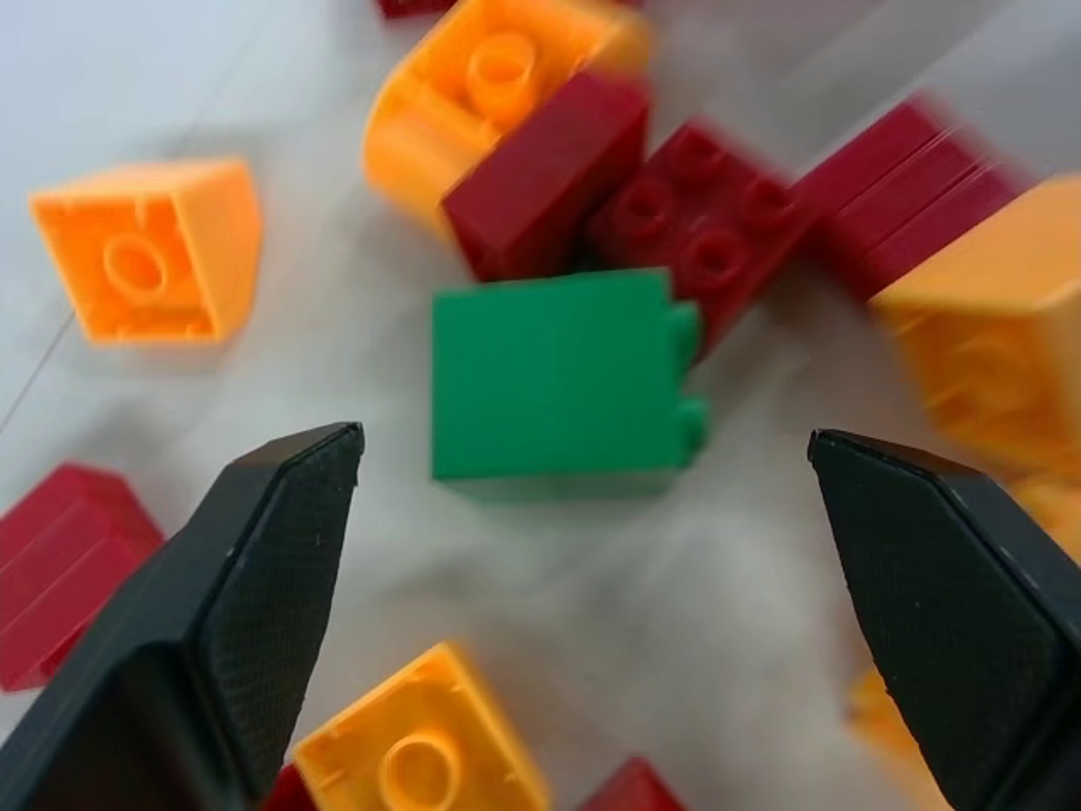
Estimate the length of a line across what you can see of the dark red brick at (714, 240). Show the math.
Physical size ≈ 3.1 cm
Opposite edges: (637, 174), (765, 284)
Apparent size = sqrt((765 - 637)^2 + (284 - 174)^2) = 169 px
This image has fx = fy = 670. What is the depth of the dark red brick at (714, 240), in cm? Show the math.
Depth = focal length * physical size / apparent size = 670 * 3.1 / 169 = 12.3 cm
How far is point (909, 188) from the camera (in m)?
0.118
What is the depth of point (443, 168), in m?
0.128
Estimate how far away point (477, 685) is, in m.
0.114
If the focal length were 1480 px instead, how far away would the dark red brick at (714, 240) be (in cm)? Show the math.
Depth = focal length * physical size / apparent size = 1480 * 3.1 / 169 = 27.1 cm
